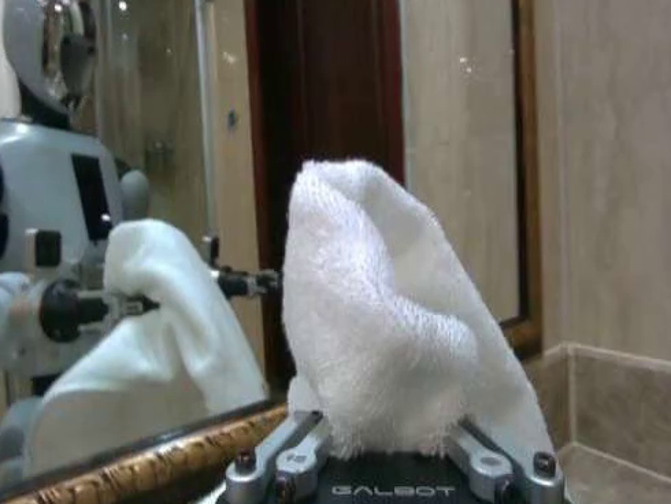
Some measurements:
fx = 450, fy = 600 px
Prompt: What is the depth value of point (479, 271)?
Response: around 0.808m

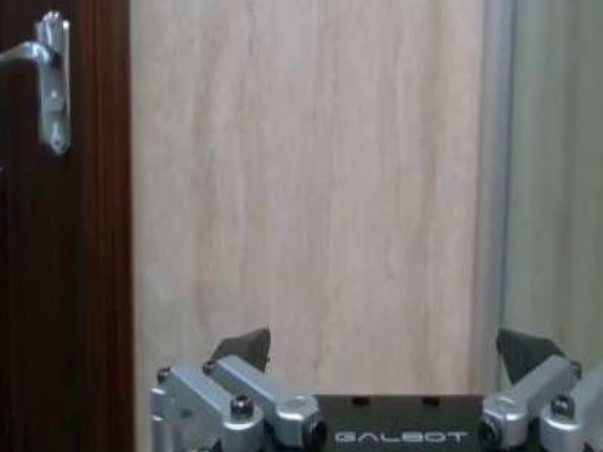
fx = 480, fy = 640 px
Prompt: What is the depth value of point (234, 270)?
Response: around 0.675m

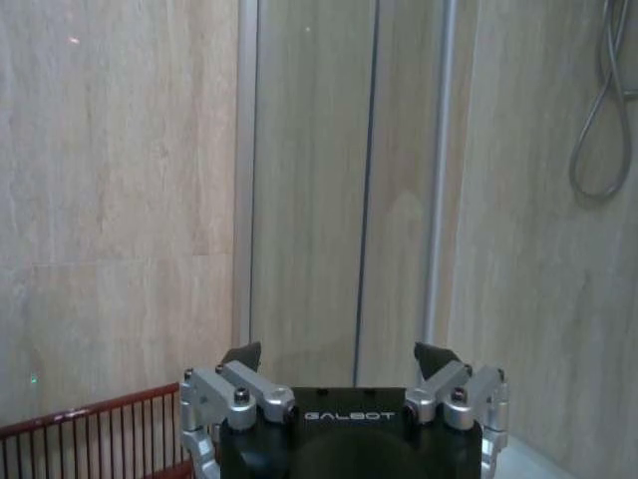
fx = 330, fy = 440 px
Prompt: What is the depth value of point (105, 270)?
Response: around 0.600m

